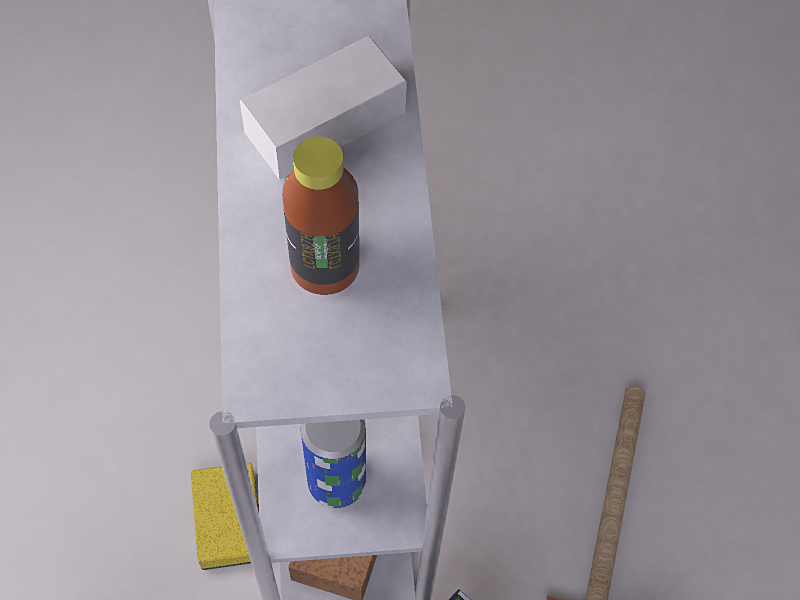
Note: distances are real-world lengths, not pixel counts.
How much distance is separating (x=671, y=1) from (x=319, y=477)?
108.8cm

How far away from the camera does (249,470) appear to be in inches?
56.45

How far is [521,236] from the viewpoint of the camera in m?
1.631

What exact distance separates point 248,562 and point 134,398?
0.255m

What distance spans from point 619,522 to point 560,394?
0.180 m

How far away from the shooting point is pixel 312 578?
4.470ft

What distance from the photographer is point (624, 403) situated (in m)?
1.502

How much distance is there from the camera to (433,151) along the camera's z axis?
169.1 cm

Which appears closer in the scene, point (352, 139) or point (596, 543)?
point (352, 139)

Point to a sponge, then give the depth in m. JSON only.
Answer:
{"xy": [217, 520], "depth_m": 1.405}

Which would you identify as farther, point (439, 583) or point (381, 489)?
point (439, 583)

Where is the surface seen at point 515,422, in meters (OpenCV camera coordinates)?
(0.141, 0.150, 1.508)

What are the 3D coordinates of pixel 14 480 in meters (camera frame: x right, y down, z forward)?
(-0.456, 0.213, 1.459)

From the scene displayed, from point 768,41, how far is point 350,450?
1103 mm

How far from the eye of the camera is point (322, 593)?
4.574 ft

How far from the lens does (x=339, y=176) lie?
748mm

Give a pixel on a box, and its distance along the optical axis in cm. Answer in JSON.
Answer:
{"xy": [324, 103], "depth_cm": 87.5}

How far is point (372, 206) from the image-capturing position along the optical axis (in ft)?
2.896
